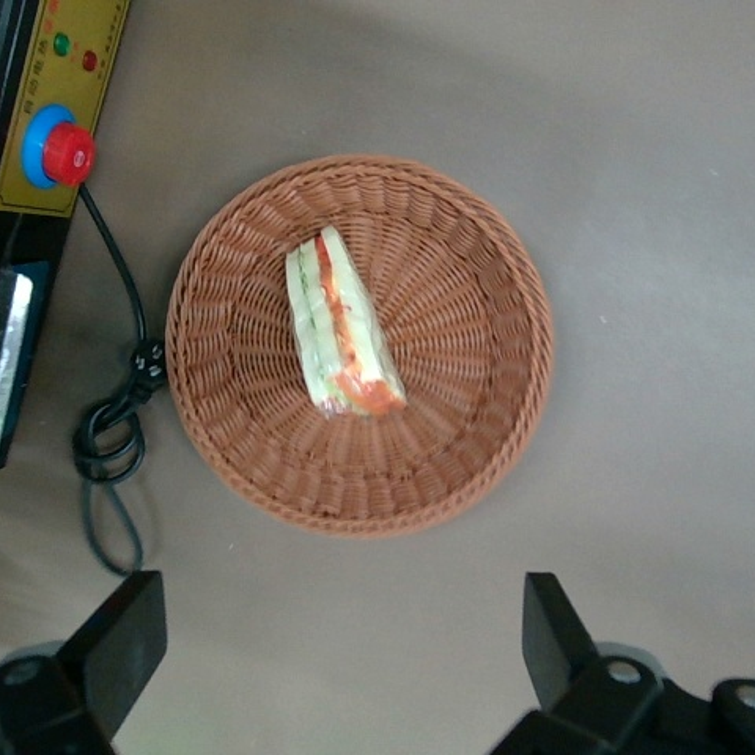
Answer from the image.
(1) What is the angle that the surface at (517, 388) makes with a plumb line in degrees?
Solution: around 27°
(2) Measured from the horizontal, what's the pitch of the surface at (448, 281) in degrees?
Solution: around 8°
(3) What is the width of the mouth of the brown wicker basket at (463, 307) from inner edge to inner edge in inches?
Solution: around 10.7 inches
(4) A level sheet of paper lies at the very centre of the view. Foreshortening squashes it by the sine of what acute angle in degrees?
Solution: around 78°
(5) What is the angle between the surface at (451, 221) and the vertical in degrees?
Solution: around 29°
